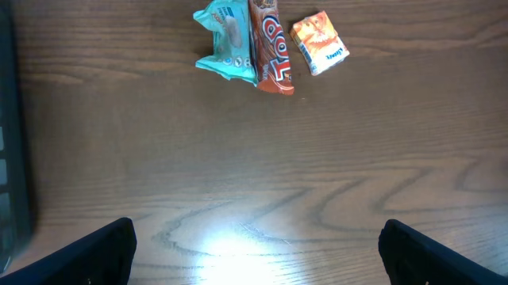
To land the fingertips on the teal packet at pixel (225, 19), translate the gripper 1 in left, 3 in up and 11 in forward.
